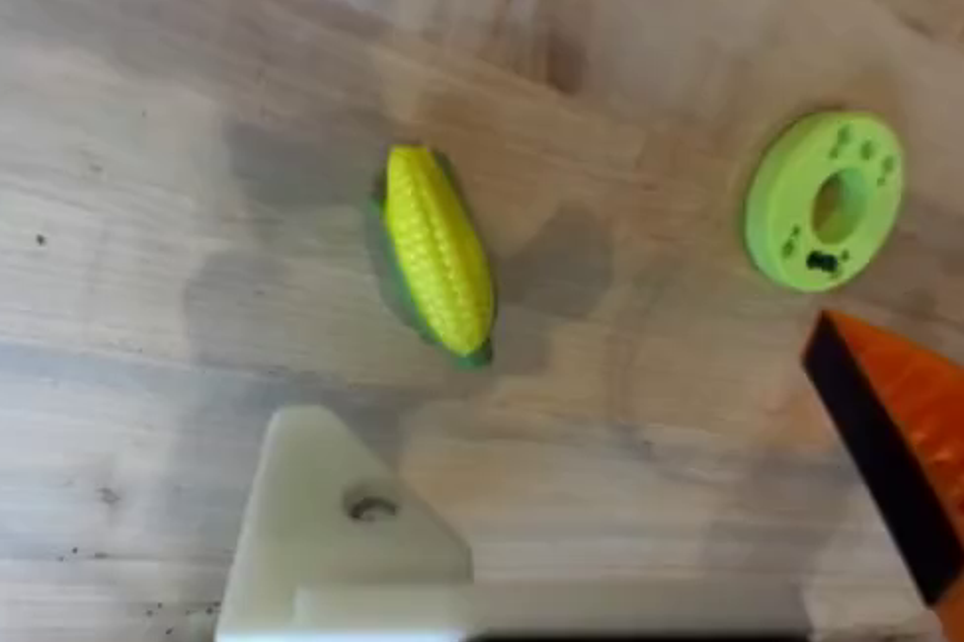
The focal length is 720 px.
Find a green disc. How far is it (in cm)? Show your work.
Location: (822, 198)
Opposite edges: (782, 282), (866, 115)
Span in pixels = √((866 - 782)² + (282 - 115)²) = 187 px
Actual span ≈ 8.9 cm
Distance = focal length × actual span / span in pixels = 720 × 8.9 / 187 = 34.3 cm
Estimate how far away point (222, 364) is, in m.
0.282
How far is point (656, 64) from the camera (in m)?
0.314
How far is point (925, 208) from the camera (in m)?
0.402
